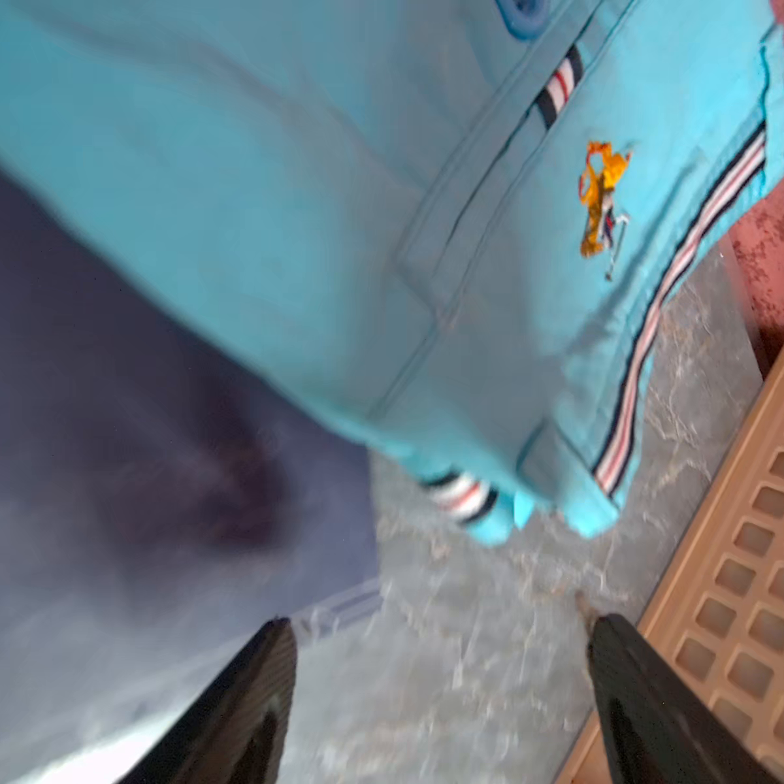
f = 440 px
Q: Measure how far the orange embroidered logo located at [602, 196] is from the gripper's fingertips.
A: 4.6 inches
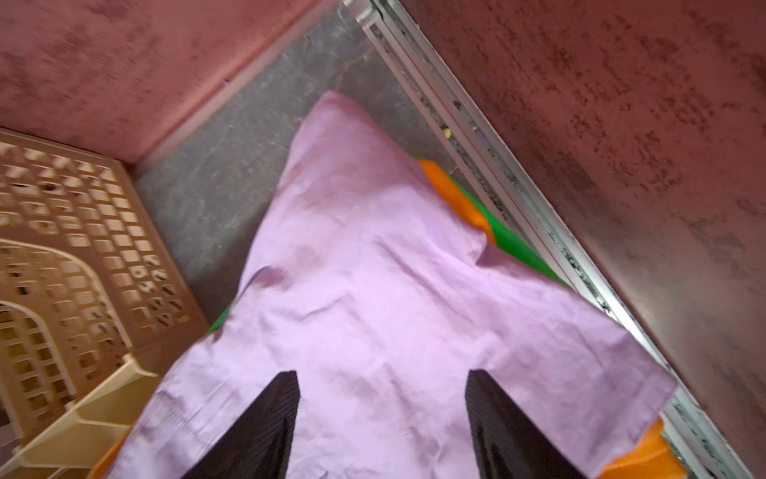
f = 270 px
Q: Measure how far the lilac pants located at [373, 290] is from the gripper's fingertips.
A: 3.4 inches
